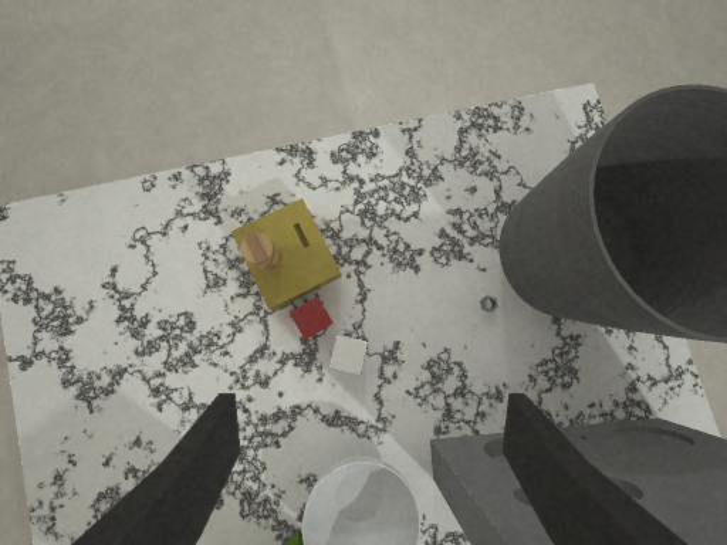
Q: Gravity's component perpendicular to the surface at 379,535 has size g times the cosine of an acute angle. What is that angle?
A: Approx. 45°.
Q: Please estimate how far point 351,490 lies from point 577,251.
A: Approx. 24.1 centimetres.
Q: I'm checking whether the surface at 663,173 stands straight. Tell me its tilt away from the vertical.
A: Approx. 6°.
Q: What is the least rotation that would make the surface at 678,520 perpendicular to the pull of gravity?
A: Approx. 90°.
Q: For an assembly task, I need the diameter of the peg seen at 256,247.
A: Approx. 2.1 centimetres.
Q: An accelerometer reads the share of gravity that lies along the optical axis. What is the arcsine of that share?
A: Approx. 82°.
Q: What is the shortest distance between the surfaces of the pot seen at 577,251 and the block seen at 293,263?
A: Approx. 14.1 centimetres.
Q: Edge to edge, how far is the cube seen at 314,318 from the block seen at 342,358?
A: Approx. 1.0 centimetres.
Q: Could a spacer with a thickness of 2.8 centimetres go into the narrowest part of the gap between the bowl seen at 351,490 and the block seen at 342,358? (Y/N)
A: Y.
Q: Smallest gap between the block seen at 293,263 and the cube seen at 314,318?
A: Approx. 0.7 centimetres.
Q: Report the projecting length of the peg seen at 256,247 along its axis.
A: Approx. 3.9 centimetres.
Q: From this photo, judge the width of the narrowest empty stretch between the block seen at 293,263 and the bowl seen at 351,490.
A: Approx. 12.3 centimetres.
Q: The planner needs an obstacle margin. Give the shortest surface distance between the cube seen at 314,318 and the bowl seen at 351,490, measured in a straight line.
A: Approx. 9.1 centimetres.
